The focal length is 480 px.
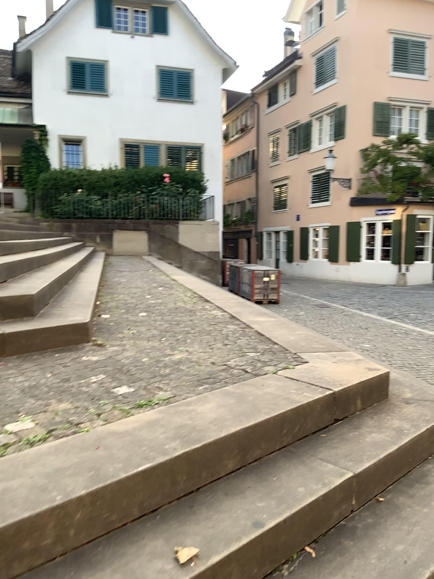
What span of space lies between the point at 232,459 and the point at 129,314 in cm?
227

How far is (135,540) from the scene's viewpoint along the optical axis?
4.24ft

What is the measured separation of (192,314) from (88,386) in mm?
1788

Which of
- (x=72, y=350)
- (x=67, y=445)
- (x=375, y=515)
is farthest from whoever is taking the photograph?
(x=72, y=350)

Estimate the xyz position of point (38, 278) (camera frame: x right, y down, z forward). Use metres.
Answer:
(-1.23, -0.03, 3.37)

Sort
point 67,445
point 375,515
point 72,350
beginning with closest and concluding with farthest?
1. point 67,445
2. point 375,515
3. point 72,350

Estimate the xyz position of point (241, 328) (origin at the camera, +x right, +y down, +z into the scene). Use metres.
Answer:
(0.18, 0.31, 3.39)

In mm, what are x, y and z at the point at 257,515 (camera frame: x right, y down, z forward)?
(120, 670, 1397)

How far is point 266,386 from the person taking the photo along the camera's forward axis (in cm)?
212

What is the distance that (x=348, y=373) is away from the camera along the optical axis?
2.35m

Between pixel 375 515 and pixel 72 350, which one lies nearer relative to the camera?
pixel 375 515

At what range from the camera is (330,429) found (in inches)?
81.3

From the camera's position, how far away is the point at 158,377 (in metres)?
2.30

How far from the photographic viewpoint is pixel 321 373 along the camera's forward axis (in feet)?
7.68

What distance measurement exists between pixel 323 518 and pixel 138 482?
63cm

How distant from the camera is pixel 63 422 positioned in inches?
67.6

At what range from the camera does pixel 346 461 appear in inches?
69.1

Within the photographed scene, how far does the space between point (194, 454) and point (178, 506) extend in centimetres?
16

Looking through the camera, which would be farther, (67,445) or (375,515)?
(375,515)

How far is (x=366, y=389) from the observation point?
2.30 meters

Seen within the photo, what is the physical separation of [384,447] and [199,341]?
4.51ft

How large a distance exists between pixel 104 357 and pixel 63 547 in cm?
139
